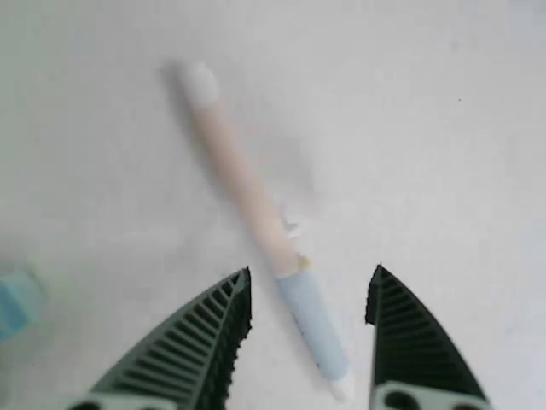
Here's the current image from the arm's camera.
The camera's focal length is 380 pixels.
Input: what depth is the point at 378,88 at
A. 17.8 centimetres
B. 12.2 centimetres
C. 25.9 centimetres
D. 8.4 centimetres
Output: A. 17.8 centimetres
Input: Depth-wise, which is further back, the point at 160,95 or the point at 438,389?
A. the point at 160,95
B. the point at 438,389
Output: A. the point at 160,95
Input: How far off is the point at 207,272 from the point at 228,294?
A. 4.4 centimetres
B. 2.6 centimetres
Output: A. 4.4 centimetres
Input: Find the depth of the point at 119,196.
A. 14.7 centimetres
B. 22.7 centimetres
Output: A. 14.7 centimetres
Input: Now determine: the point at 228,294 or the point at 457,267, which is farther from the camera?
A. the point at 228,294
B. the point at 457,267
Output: B. the point at 457,267
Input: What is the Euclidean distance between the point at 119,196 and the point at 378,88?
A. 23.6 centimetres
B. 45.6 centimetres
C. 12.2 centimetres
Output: C. 12.2 centimetres
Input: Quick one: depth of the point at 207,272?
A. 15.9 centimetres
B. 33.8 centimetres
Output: A. 15.9 centimetres
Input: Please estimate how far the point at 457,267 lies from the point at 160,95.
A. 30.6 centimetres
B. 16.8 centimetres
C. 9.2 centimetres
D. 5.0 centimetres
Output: B. 16.8 centimetres
